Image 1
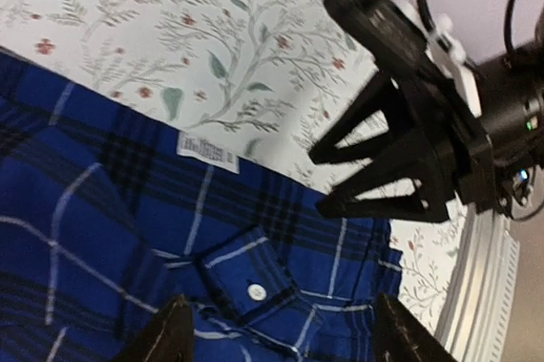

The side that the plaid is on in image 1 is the left.
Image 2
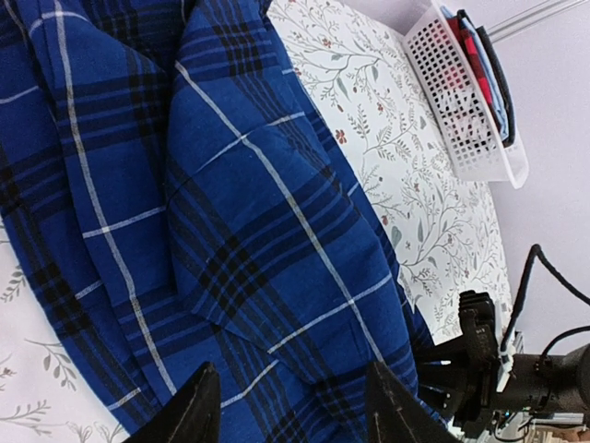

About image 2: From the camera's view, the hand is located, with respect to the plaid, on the right.
